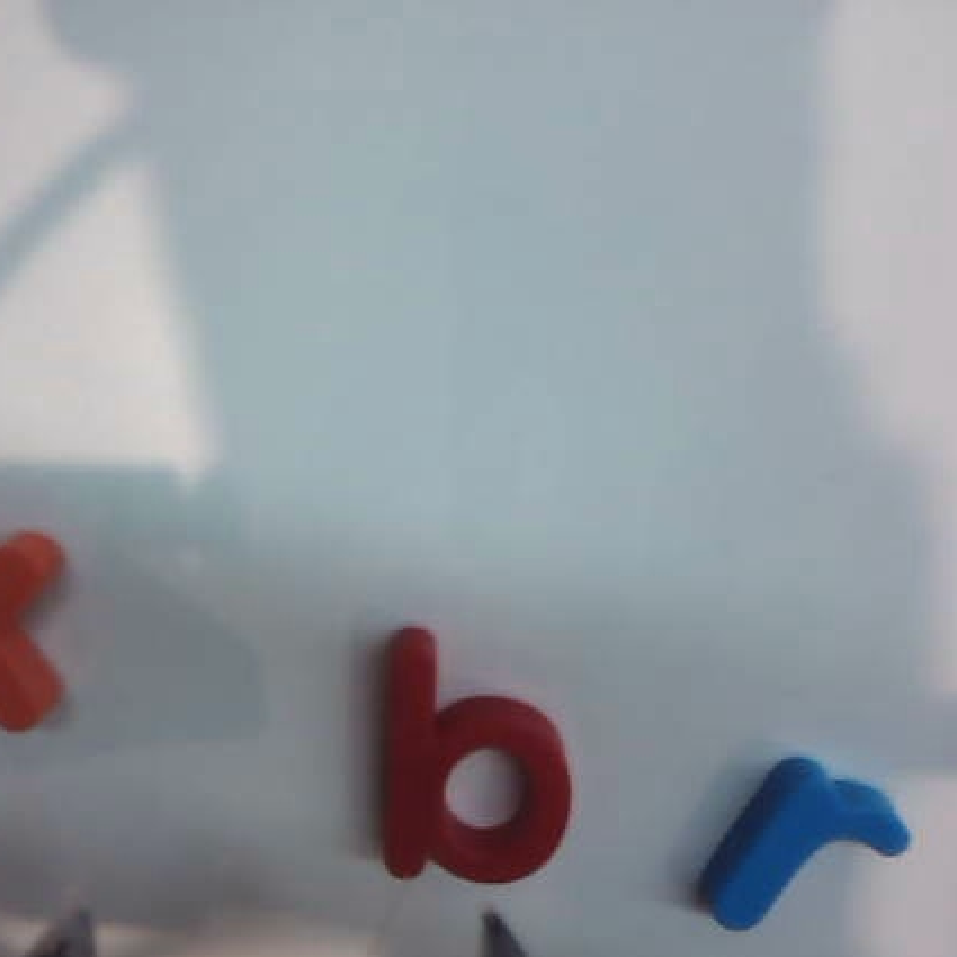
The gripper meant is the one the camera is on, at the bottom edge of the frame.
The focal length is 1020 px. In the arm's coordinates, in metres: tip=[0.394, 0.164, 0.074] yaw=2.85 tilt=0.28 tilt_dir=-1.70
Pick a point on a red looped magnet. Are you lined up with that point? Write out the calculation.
Red looped magnet: at (428, 741)
Going straight down, the gripper lands at: (328, 752)
Error right in the image ≈ 0.012 m
Error up in the image ≈ 0.004 m
Image right, in the arm's axes = (cos(yaw), sin(yaw)) = (cos(2.85), sin(2.85)) = (-0.958, 0.287)
Image up, in the arm's axes = (-sin(yaw), cos(yaw)) = (-0.287, -0.958)
Move = error right × image right + error up × image up = 0.012 × (-0.958, 0.287) + 0.004 × (-0.287, -0.958) = (-0.013, 0.000) m
Target = tip + move = (0.394, 0.164) + (-0.013, 0.000) = (0.381, 0.164) m
Length of the move = √((-0.013)² + 0.000²) = 0.013 m
Lined up (within 0.02 m)? 0.013 < 0.02, so yes
